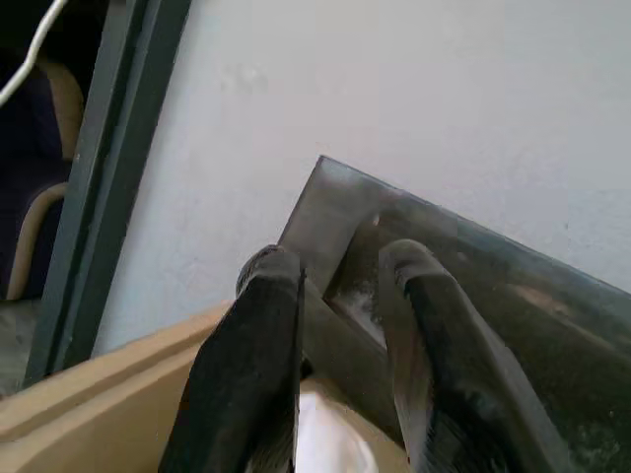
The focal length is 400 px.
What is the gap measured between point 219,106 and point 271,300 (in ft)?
1.65

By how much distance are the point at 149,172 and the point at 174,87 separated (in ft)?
0.43

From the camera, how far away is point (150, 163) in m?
0.60

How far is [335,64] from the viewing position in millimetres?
433

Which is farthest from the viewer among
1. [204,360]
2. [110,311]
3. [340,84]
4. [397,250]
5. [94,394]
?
[110,311]

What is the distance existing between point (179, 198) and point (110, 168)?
0.405ft

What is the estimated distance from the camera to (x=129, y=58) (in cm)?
56.1

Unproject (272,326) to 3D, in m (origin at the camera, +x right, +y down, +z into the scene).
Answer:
(-0.007, 0.015, 0.065)

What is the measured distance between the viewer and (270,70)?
1.569 feet

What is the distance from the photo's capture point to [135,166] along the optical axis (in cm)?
59.9

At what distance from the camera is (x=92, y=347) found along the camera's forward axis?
686 mm

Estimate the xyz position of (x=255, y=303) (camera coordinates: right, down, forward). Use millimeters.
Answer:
(-10, 12, 69)

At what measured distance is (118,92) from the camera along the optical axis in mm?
569

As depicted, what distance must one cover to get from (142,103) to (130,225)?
0.18 meters

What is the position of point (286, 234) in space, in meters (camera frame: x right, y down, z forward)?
(-0.025, 0.001, 0.327)

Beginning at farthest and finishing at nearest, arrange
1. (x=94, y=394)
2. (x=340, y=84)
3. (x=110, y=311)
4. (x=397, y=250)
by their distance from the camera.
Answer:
(x=110, y=311), (x=340, y=84), (x=94, y=394), (x=397, y=250)

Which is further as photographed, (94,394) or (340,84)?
(340,84)

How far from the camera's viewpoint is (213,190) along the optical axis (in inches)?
21.27

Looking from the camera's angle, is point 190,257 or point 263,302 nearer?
point 263,302

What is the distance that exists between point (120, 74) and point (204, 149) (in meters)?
0.17

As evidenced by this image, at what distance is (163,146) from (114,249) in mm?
188

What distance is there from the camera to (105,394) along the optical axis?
0.672 ft
